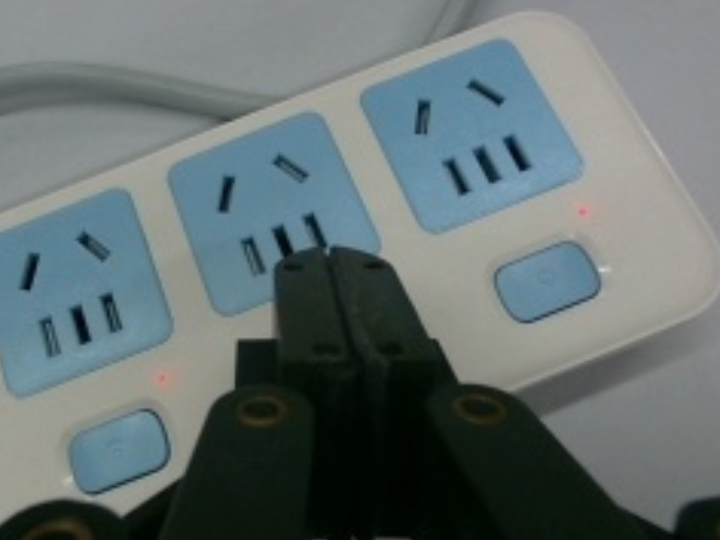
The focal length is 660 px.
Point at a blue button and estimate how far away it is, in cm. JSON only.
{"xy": [547, 282], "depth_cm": 12.1}
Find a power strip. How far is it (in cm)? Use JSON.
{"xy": [35, 340], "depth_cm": 12.7}
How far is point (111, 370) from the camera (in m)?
0.124
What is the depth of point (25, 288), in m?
0.131
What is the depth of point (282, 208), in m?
0.130
